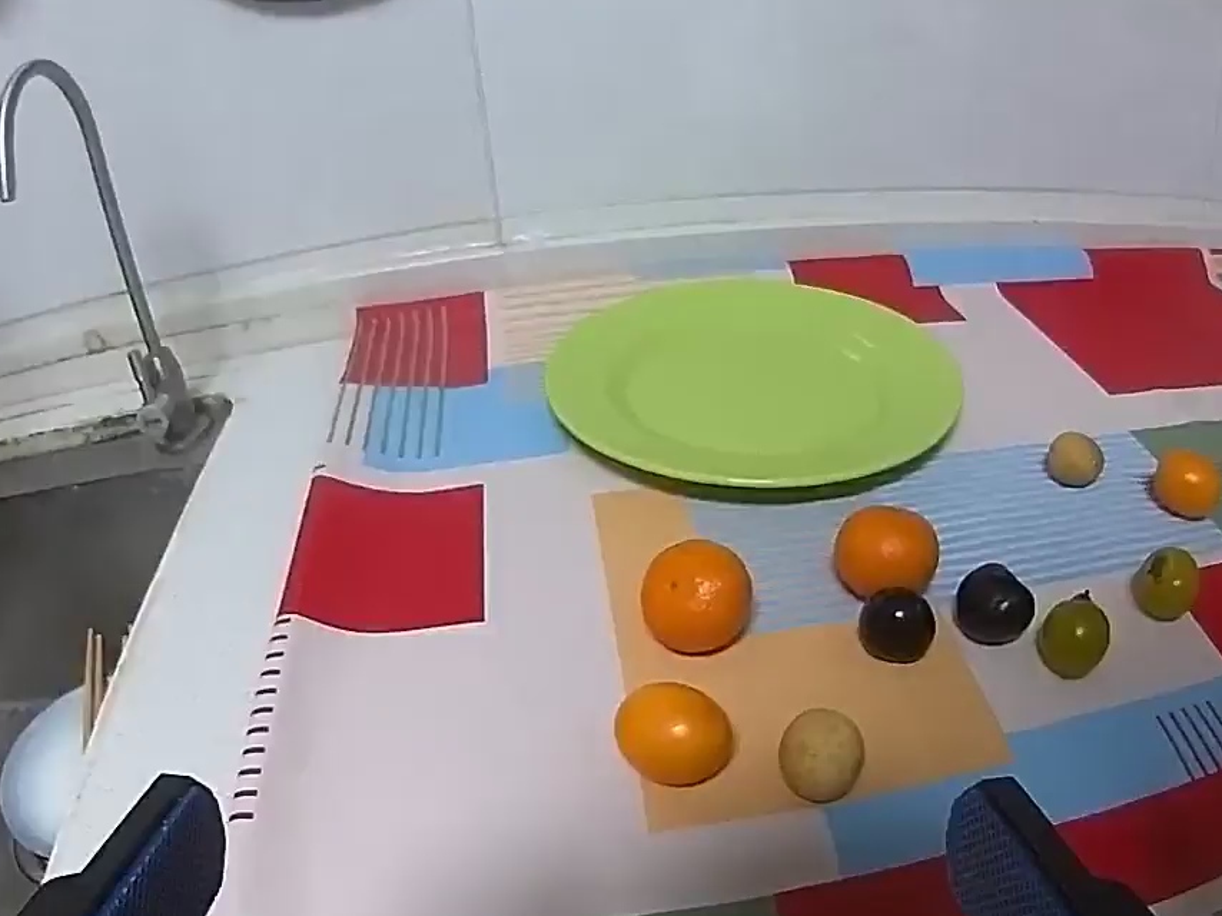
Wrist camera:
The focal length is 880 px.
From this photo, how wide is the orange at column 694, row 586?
roughly 39 mm

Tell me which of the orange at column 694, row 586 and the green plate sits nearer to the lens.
Closer: the orange

